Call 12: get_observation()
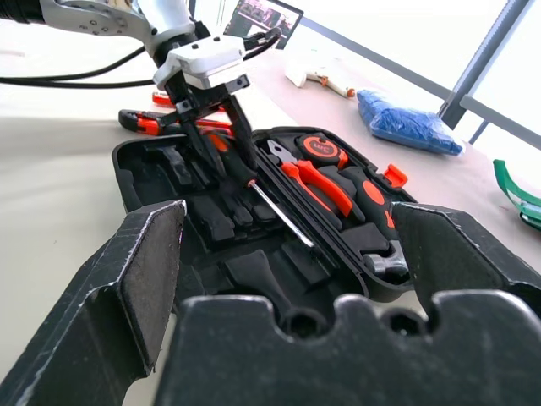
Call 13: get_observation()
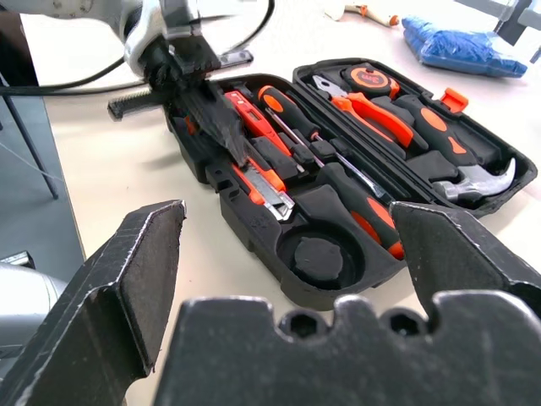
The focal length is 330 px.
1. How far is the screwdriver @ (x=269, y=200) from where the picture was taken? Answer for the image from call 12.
About 0.316m from the camera.
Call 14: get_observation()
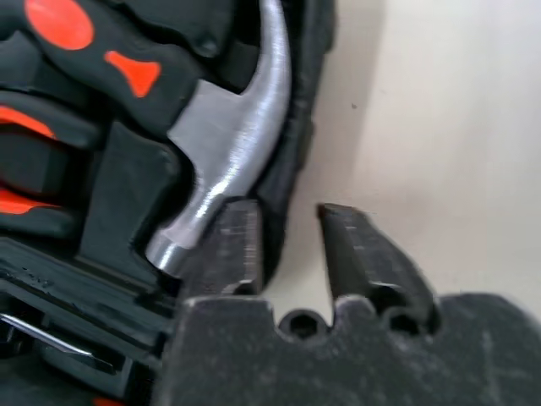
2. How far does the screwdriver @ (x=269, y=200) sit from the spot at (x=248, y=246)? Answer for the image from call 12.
Somewhere around 0.054m.
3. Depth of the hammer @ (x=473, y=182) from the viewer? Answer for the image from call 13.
Its depth is about 0.292m.
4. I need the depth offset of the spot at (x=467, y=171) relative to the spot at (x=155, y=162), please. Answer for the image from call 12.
0.267m more distance.
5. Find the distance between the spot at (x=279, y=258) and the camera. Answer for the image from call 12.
It's about 0.278m away.
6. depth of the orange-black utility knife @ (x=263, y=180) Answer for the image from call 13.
Depth: 0.256m.
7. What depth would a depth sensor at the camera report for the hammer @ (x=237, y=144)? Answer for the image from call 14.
The depth is 0.108m.
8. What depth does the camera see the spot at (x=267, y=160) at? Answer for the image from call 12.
Looks like 0.362m.
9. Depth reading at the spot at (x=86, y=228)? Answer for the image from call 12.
It's about 0.269m away.
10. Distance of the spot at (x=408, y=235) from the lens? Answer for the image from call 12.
About 0.091m.
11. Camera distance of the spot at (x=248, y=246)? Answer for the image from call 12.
I'd estimate 0.284m.
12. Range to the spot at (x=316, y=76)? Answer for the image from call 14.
Close to 0.118m.
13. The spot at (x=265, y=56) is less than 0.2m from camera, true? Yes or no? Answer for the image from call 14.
yes
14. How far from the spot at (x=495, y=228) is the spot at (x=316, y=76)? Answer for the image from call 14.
approx 0.087m
